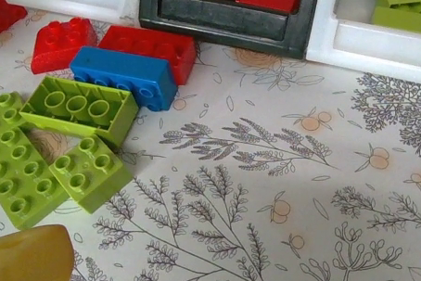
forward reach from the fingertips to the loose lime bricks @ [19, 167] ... 111 mm
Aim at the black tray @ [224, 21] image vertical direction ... up
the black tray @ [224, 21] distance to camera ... 245 mm
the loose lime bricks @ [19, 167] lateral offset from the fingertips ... left 136 mm
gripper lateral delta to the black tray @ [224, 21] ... left 13 mm
